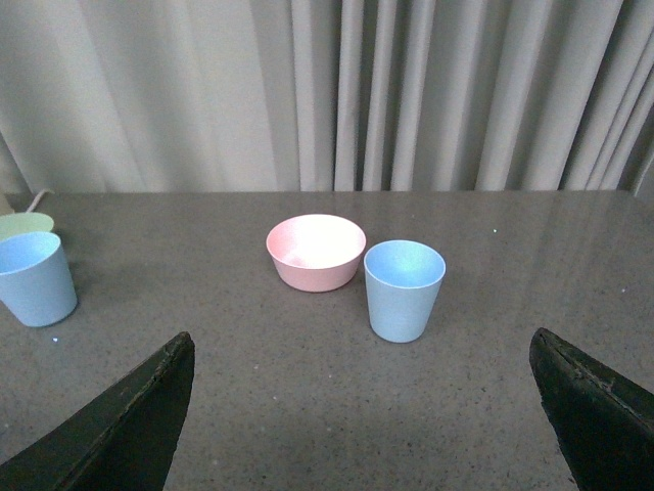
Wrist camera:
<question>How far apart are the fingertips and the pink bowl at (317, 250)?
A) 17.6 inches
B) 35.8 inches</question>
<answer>A</answer>
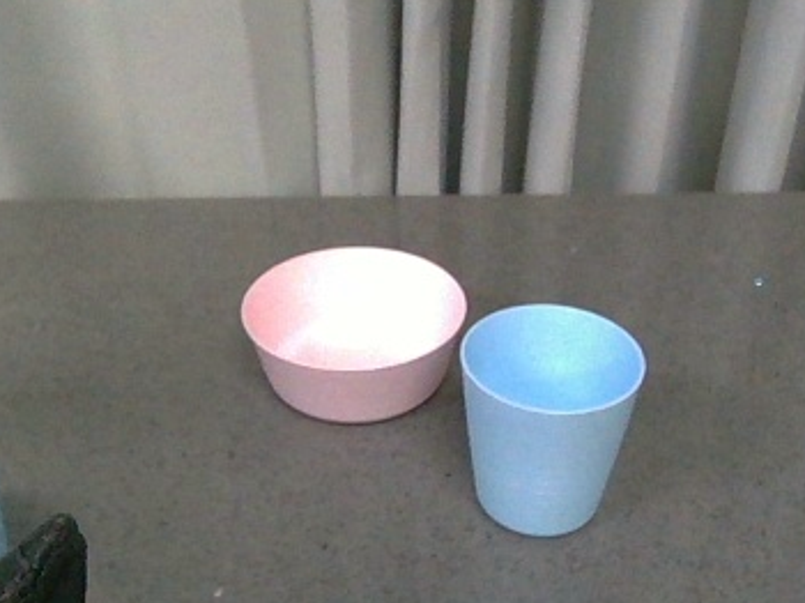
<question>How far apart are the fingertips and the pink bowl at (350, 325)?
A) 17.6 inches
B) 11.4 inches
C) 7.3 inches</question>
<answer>A</answer>
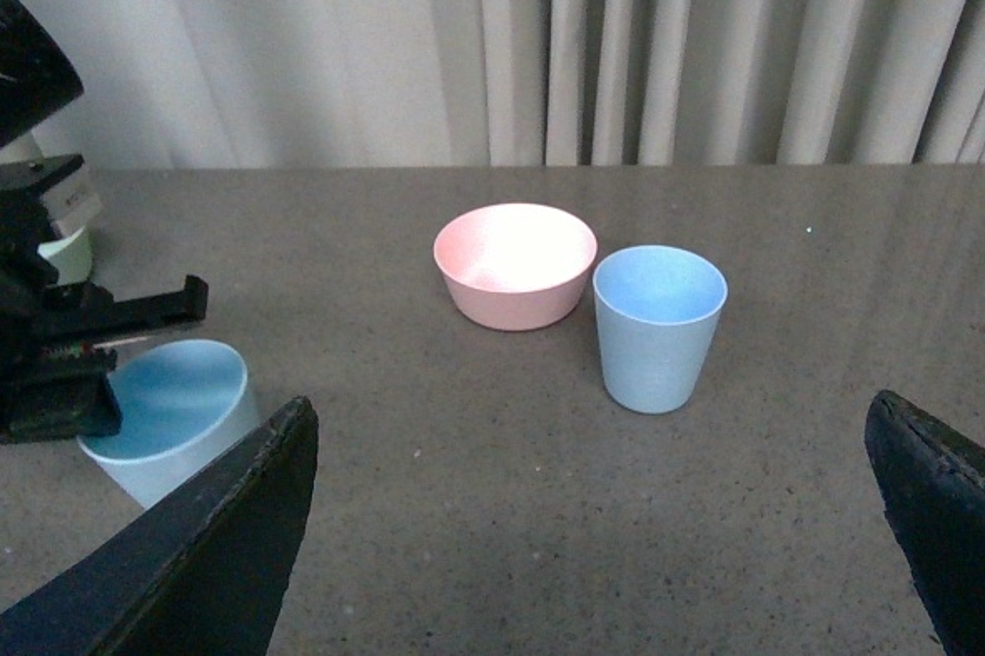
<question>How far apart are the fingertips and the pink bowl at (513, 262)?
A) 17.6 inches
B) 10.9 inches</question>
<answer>A</answer>
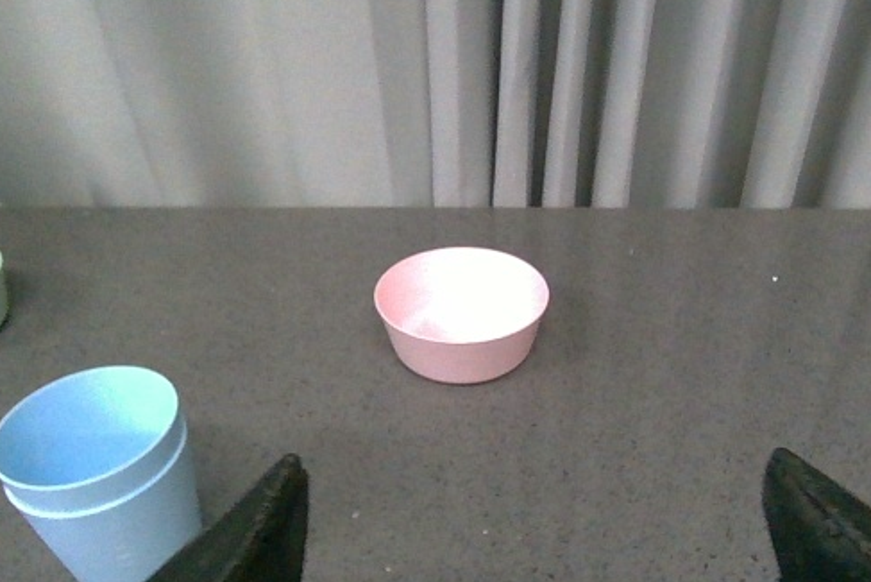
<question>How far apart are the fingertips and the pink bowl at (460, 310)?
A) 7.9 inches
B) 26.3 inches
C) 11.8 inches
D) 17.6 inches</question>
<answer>D</answer>
